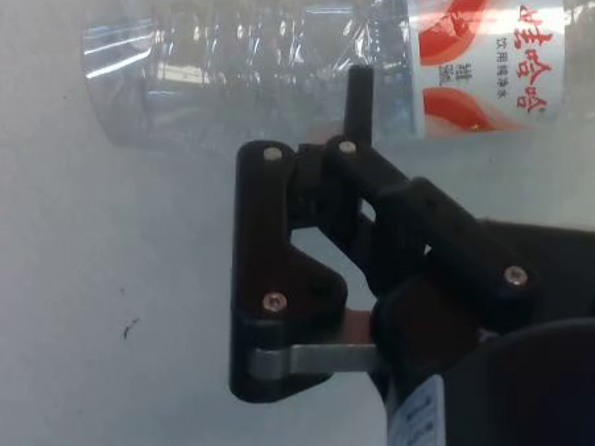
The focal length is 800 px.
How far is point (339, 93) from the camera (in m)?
0.262
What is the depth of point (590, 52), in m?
0.258
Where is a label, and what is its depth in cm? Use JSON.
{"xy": [486, 9], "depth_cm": 24.9}
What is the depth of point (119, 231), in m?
0.365
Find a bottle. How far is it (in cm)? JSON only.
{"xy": [504, 33], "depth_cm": 25.0}
